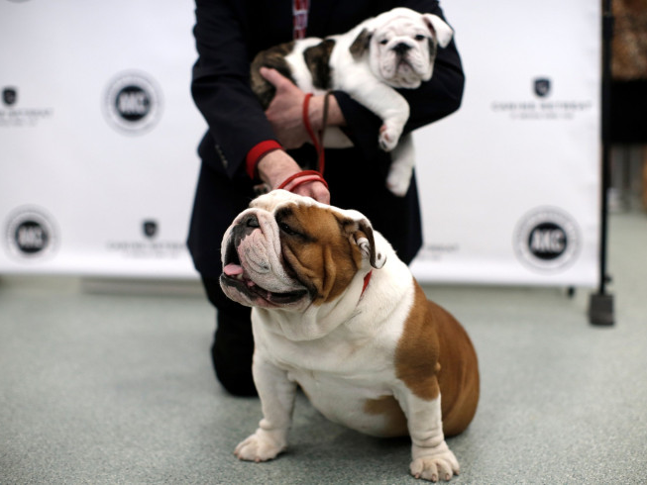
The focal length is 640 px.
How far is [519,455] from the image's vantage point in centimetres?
120

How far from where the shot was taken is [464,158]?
233cm

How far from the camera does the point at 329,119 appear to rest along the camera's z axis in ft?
4.27

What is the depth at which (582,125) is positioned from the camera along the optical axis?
2216 mm

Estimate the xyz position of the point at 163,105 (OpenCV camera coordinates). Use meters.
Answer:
(-0.59, -0.51, 2.39)

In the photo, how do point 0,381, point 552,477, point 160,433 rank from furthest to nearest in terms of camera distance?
point 0,381 > point 160,433 > point 552,477

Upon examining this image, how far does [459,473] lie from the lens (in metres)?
1.12

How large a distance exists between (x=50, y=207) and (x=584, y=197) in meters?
2.02

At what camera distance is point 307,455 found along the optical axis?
1.21 m

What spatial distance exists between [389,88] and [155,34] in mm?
1363

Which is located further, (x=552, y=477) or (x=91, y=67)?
(x=91, y=67)

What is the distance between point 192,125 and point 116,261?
2.08 ft

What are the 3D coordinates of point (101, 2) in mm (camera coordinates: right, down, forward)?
(-817, -885, 2375)

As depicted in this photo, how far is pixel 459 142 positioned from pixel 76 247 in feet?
5.07

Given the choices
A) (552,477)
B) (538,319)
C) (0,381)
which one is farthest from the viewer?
(538,319)

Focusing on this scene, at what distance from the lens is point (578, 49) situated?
2.18 meters

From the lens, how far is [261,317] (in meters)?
1.06

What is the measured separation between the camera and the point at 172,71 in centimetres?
237

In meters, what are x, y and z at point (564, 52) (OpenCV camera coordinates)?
(0.83, -0.65, 2.19)

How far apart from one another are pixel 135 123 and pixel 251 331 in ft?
4.01

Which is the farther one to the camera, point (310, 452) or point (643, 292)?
point (643, 292)

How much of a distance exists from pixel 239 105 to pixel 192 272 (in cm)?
134
